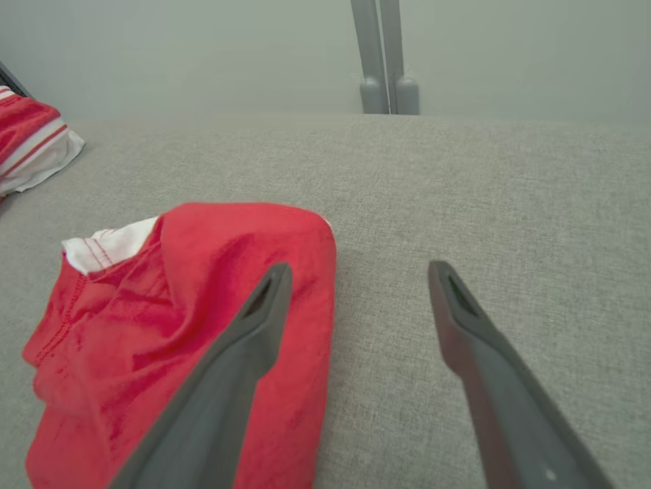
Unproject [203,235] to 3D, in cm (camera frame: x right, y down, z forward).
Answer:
(-5.9, -0.4, 16.8)

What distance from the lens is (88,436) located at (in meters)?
0.164

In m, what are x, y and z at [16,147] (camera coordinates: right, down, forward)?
(-0.322, -0.102, 0.363)

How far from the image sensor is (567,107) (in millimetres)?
529

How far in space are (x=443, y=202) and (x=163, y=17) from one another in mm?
721

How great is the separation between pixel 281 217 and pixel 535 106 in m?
0.575

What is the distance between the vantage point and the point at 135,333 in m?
0.168

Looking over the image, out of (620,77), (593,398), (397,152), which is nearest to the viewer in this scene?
(593,398)

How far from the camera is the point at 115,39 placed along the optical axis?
0.754 meters

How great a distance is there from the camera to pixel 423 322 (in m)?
0.184

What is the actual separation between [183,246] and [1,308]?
0.761ft

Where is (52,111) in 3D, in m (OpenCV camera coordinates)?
(-0.299, -0.146, 0.382)

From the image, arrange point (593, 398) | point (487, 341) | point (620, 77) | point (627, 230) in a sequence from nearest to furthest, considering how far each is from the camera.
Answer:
point (487, 341) → point (593, 398) → point (627, 230) → point (620, 77)

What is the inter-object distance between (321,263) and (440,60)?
20.86 inches

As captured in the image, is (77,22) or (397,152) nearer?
(397,152)

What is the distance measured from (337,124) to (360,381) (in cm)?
25.2

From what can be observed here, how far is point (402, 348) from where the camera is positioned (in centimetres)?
17.8

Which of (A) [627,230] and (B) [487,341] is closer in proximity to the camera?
(B) [487,341]

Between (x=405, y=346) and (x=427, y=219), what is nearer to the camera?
(x=405, y=346)

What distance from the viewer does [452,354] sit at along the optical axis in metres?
0.083

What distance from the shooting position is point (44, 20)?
77.3 cm

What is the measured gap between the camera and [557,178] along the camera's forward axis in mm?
227

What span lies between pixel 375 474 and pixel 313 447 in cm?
3.0
